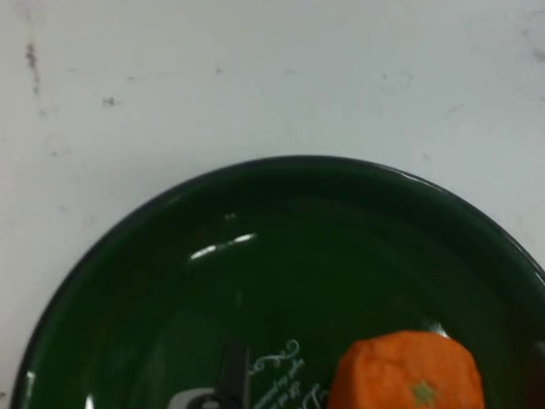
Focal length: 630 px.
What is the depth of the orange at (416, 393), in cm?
23.2
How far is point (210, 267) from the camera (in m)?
0.28
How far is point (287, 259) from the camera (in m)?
0.28
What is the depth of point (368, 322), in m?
0.27
